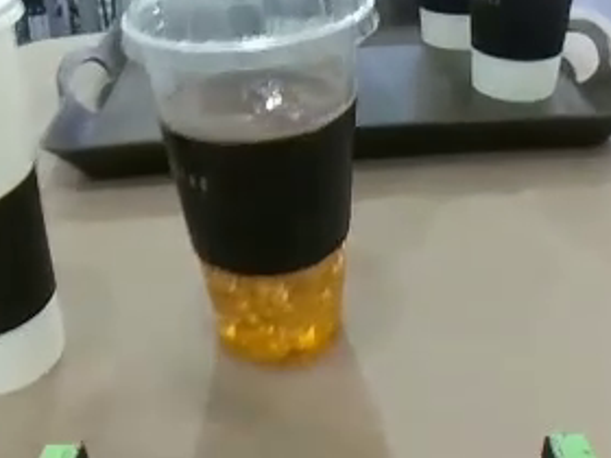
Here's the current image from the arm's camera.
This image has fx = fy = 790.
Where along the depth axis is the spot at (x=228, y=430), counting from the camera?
11.8 inches
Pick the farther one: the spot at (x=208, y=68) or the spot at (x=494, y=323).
the spot at (x=494, y=323)
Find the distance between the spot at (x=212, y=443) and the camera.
11.6 inches
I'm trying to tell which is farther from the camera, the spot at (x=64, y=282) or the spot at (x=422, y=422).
the spot at (x=64, y=282)
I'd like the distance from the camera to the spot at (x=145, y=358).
13.4 inches
